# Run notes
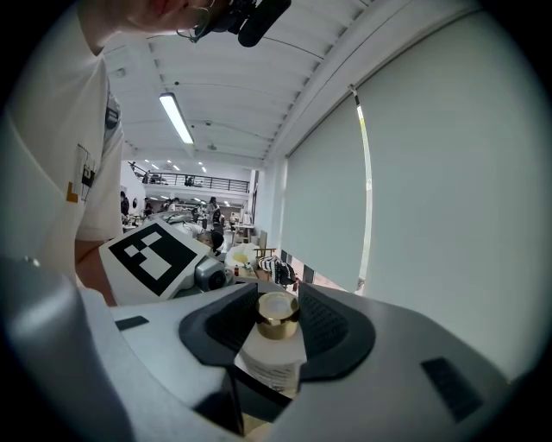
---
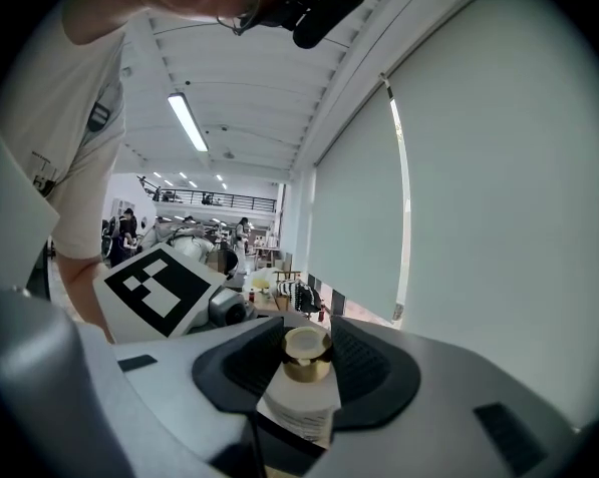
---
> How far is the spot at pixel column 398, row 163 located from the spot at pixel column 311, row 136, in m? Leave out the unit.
1.65
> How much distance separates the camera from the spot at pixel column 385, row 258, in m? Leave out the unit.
0.86
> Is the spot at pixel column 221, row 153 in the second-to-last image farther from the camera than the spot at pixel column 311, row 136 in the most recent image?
yes
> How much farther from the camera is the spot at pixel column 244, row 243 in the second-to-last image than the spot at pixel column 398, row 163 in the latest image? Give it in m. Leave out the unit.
2.62
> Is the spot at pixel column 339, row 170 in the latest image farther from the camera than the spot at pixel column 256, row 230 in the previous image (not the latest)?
no
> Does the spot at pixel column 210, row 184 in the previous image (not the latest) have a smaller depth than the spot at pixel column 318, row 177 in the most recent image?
no
